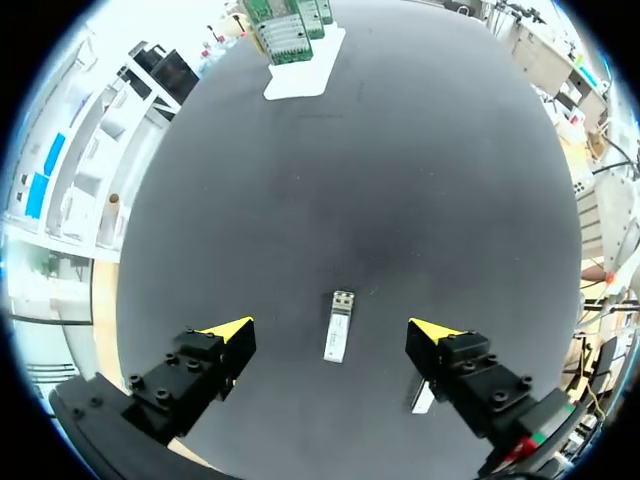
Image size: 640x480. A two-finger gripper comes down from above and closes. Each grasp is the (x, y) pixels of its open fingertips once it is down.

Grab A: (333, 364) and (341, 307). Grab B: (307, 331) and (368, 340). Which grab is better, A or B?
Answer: B

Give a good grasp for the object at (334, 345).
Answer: [[316, 323], [363, 331]]

